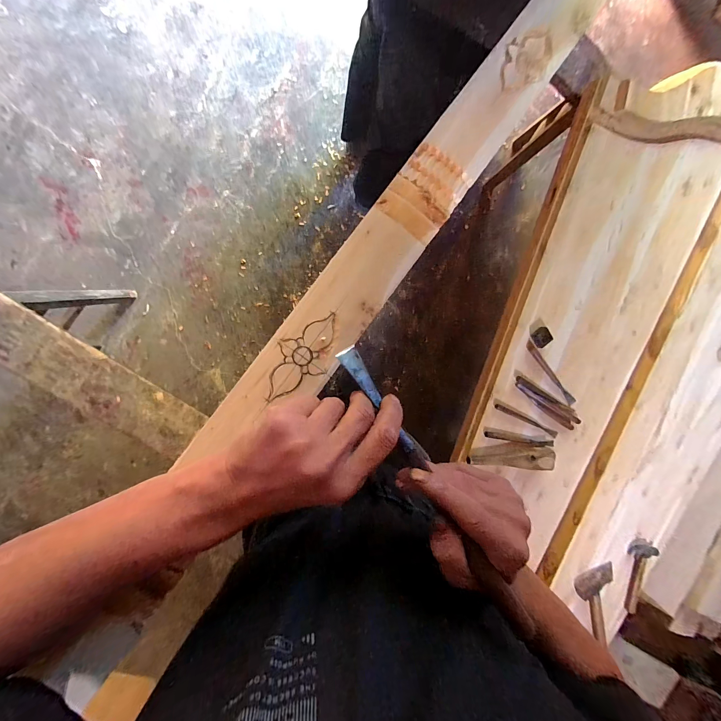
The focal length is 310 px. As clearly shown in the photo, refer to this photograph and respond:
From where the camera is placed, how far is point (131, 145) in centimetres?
122.0

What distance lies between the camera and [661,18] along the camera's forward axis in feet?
5.481

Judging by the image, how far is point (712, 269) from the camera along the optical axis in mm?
1103

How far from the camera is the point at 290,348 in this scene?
0.282 meters

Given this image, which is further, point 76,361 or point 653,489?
point 653,489

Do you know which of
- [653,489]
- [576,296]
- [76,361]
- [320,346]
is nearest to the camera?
[320,346]

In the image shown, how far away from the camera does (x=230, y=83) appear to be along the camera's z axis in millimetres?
1276

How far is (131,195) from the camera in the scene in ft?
4.036

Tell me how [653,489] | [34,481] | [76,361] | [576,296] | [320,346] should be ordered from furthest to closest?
[34,481] > [653,489] > [576,296] > [76,361] > [320,346]

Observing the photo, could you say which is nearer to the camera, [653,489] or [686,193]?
[686,193]

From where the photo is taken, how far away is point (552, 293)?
37.10 inches

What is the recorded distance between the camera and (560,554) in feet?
3.652

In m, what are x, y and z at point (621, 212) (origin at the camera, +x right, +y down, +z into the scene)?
(0.811, -0.458, 0.954)

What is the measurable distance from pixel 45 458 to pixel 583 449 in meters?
2.089

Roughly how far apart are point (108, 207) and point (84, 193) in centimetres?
9.1

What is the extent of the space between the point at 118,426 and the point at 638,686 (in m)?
2.508

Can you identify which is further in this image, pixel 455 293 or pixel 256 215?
pixel 455 293

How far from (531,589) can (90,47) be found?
2105 millimetres

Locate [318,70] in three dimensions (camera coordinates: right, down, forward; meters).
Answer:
(-0.185, -1.267, 1.341)

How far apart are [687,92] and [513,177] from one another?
641 mm

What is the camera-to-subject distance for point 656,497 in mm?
1148

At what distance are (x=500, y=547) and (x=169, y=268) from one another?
1.461 m

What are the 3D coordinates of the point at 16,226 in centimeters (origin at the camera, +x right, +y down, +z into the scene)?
(-130.4, -50.9, 116.6)
